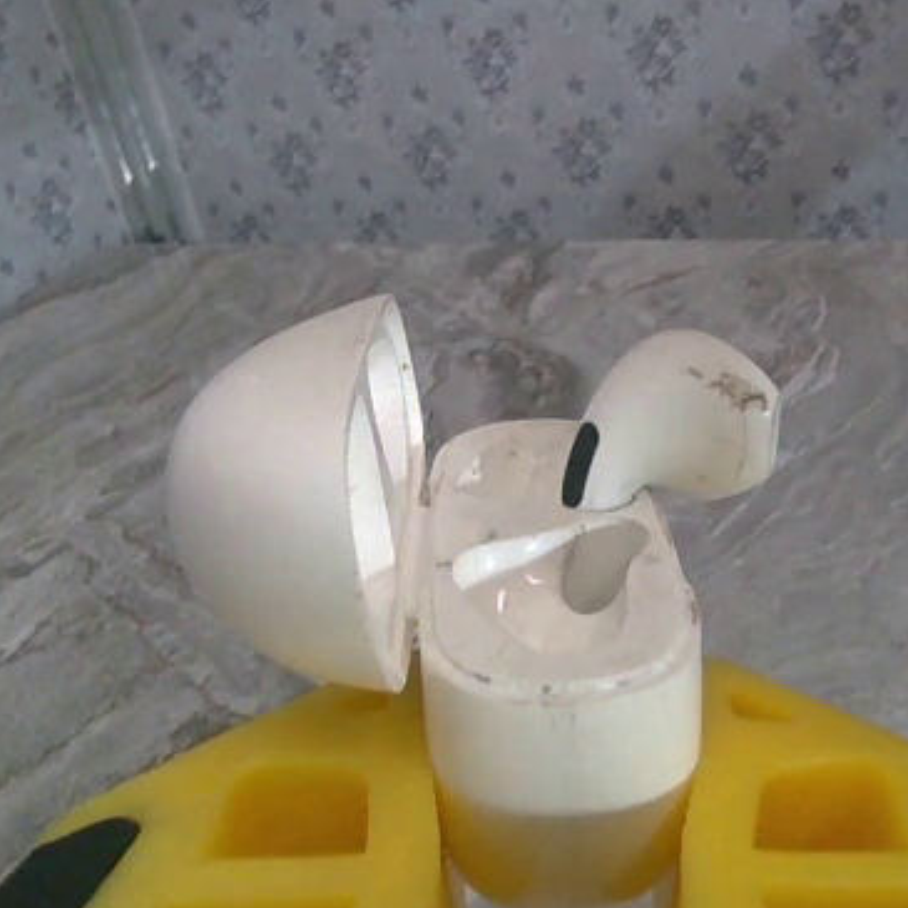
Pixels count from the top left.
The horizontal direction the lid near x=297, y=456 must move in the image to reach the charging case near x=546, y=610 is right.
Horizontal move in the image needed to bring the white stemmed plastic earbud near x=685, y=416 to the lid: left.
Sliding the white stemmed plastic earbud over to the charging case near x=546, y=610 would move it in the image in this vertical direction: down.
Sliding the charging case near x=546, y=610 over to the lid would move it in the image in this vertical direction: up.
